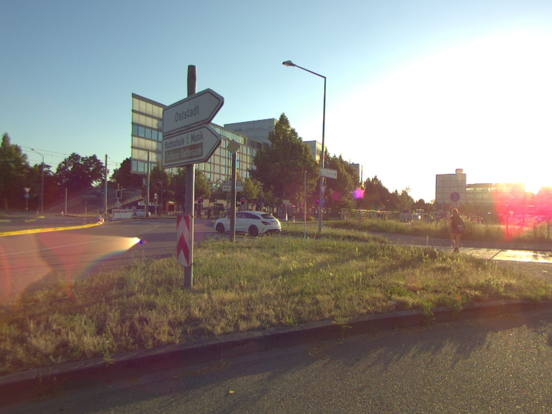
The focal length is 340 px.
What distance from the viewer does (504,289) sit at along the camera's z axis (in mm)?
6082

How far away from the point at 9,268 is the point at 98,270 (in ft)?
6.05

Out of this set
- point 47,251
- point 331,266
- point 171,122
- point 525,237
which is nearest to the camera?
point 171,122

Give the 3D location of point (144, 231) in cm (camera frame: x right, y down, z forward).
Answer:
(-666, 117, 1718)

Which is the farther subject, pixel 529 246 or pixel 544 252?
pixel 529 246

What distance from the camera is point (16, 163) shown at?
55131 millimetres

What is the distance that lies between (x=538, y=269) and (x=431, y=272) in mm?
4234

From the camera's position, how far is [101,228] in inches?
693

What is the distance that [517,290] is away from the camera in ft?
19.8

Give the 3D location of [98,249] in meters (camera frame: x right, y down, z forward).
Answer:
(-5.46, 1.27, 10.41)

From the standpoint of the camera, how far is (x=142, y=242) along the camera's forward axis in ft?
41.5

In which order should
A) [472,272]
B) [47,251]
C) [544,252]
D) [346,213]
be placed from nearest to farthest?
[472,272] < [47,251] < [544,252] < [346,213]

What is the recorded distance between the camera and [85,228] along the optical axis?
17240 millimetres

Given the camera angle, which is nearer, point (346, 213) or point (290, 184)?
point (346, 213)

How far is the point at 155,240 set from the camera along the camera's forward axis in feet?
44.2

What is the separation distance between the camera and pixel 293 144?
1874 inches

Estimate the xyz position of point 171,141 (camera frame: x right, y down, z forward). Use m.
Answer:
(-1.67, -1.00, 5.41)

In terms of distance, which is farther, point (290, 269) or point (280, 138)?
point (280, 138)

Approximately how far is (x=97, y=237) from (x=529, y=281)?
13.5m

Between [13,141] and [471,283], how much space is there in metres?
69.8

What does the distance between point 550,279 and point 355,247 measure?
4794 mm

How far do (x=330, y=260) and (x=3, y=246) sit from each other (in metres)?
9.54

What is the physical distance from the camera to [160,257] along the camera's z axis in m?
8.46
